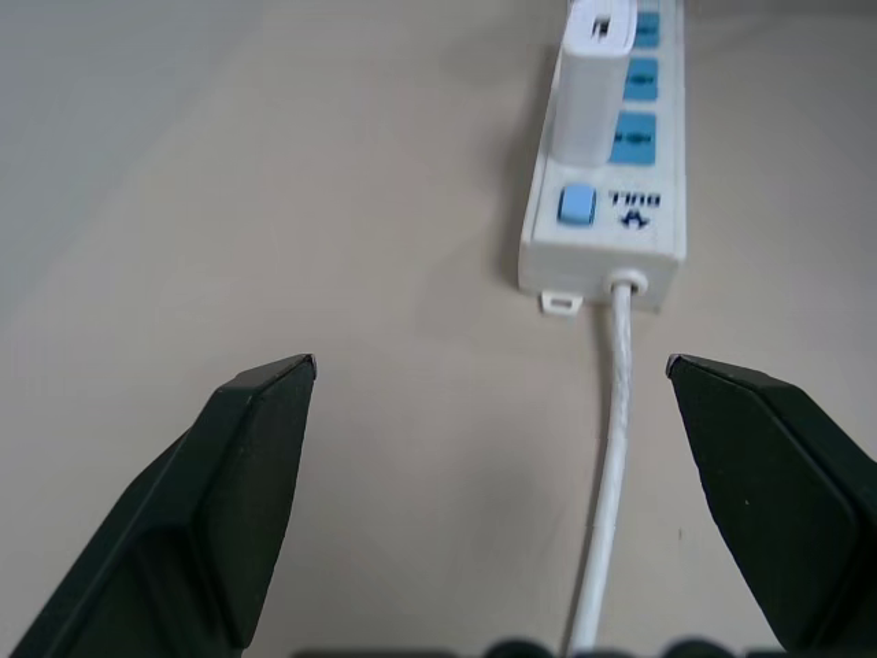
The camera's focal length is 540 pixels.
Q: Estimate how far from the lens the small blue switch is. A rough figure will do.
A: around 0.19 m
